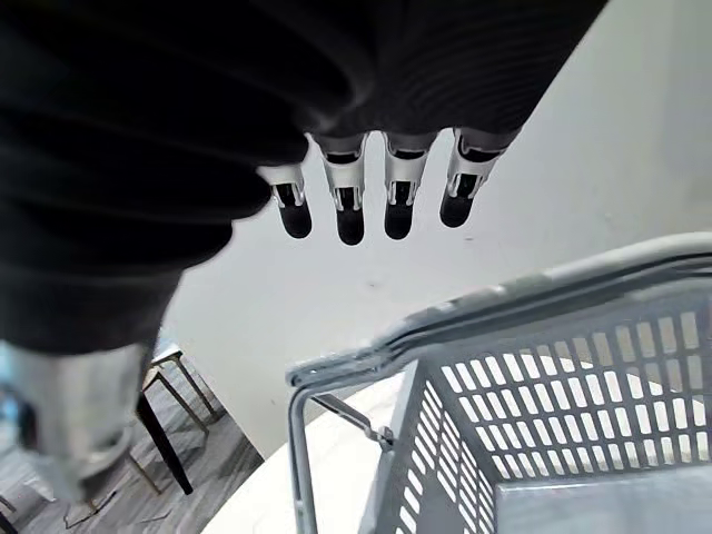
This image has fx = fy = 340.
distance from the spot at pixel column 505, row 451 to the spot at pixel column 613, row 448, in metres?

Around 0.096 metres, point to point.

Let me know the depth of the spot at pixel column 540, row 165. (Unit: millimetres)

The depth is 470 millimetres.

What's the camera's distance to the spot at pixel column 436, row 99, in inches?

It's 2.7 inches away.

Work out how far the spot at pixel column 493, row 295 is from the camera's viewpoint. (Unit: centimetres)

17.2 centimetres or so.

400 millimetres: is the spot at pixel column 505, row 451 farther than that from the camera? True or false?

false

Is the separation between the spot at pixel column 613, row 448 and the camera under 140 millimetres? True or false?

false

